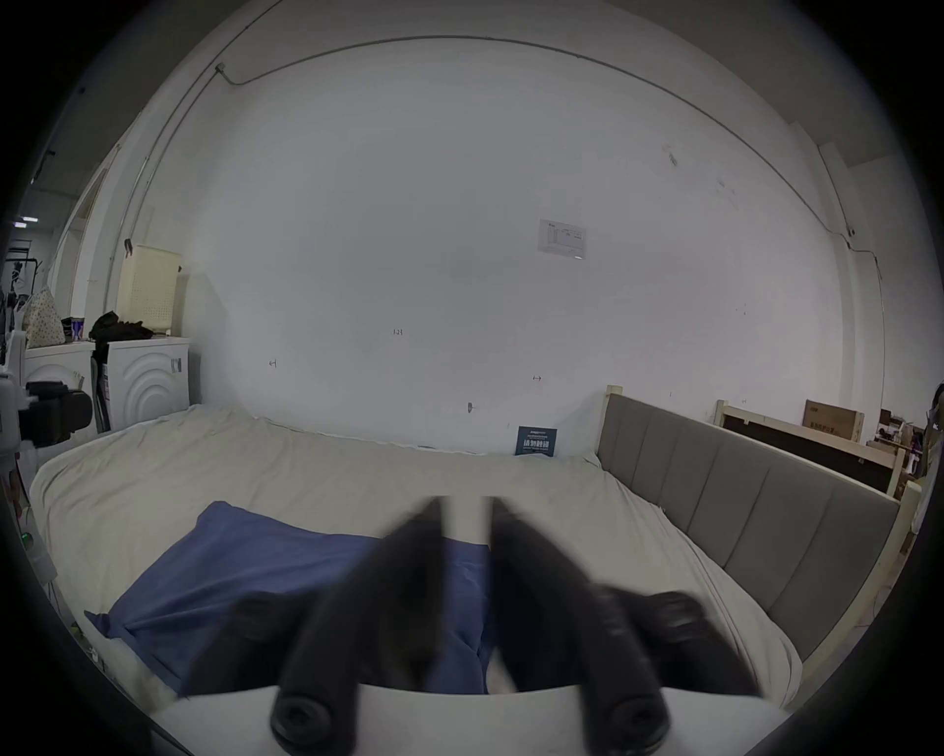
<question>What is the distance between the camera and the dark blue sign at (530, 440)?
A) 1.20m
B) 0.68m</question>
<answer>A)</answer>
